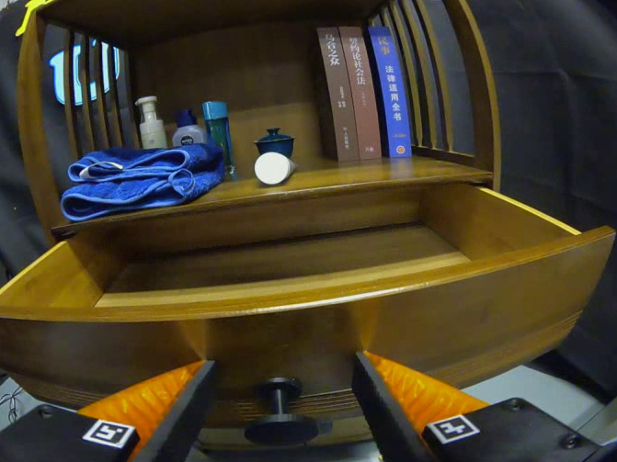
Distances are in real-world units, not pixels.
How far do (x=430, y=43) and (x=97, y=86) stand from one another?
54.4cm

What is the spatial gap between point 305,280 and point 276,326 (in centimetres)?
21.3

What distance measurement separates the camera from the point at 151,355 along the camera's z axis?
4.71 inches

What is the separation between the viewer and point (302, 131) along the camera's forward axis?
0.592 metres

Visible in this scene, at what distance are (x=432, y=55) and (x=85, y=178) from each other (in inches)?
19.53

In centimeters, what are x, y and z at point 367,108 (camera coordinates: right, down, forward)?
(9.5, -21.9, 43.0)

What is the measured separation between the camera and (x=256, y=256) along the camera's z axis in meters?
0.393

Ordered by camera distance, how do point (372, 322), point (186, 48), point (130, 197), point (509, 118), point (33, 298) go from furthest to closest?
point (509, 118) > point (186, 48) > point (130, 197) > point (33, 298) > point (372, 322)

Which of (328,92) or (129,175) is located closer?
(129,175)

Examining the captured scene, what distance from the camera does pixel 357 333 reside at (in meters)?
0.126

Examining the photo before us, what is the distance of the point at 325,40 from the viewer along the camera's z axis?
1.250ft

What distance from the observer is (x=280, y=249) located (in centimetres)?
40.9

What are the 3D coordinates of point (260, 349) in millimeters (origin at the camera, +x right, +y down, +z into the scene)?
(-20, 61, 123)

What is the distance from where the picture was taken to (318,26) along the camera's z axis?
50.7cm

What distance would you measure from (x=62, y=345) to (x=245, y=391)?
0.360 ft

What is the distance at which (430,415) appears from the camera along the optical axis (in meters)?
0.078

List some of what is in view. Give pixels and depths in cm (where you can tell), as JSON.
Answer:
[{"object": "wooden drawer", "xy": [283, 303], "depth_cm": 11.9}, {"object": "countertop", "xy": [366, 174]}, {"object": "folded blue towel", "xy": [141, 177], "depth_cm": 27.7}, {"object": "dark blue lidded teacup", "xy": [274, 142], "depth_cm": 47.6}]

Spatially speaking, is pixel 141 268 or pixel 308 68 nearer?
pixel 141 268
